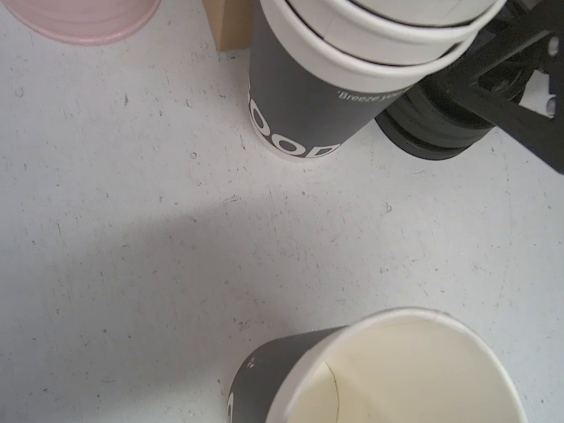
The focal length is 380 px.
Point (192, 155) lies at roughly 0.222 m from the camera.
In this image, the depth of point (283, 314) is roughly 0.214 m.
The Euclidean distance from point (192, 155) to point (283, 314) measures 0.100 m.
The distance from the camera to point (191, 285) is 0.204 m.
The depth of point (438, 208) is 0.259 m.
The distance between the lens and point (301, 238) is 0.228 m.
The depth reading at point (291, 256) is 0.223 m.
